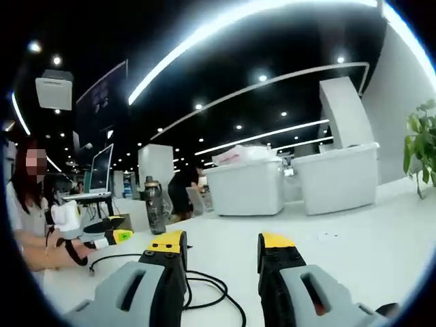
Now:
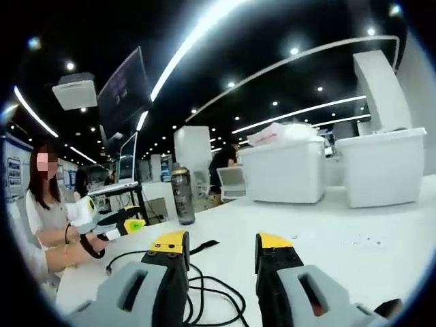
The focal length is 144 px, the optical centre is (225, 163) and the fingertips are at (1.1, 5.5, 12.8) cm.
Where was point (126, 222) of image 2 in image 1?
[115, 232]
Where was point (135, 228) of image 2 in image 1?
[123, 239]
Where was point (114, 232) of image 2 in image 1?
[103, 241]
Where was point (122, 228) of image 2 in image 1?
[111, 238]
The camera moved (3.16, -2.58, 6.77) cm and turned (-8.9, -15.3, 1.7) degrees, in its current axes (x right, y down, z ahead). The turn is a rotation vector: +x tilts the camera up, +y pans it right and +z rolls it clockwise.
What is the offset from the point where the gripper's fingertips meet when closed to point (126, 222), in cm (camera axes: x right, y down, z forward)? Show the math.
In image 1: (115, 232)
Lens distortion: too large to triangulate
Depth ~ 23.1 cm
Right of the camera ~ -20.9 cm
Down from the camera ~ 12.4 cm
From the fingertips = (right, down, depth) - fingertips = (-20.9, 12.4, 23.1) - (1.1, 5.5, 12.8) = (-22.0, 6.9, 10.3) cm
Between the fingers? no
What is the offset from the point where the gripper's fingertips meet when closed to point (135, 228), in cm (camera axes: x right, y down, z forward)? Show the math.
In image 1: (123, 239)
Lens distortion: too large to triangulate
Depth ~ 23.1 cm
Right of the camera ~ -18.6 cm
Down from the camera ~ 13.3 cm
From the fingertips = (right, down, depth) - fingertips = (-18.6, 13.3, 23.1) - (1.1, 5.5, 12.8) = (-19.7, 7.8, 10.3) cm
Between the fingers? no
